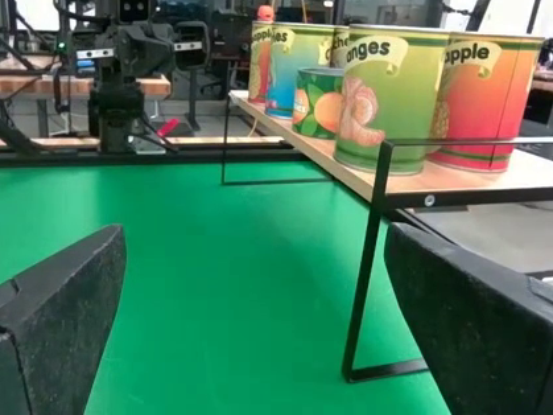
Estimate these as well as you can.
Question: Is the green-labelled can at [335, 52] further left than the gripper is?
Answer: nope

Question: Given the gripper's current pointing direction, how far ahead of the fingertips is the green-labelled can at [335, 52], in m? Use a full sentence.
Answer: The approach-axis offset between the TCP and the green-labelled can at [335, 52] is 0.373 metres.

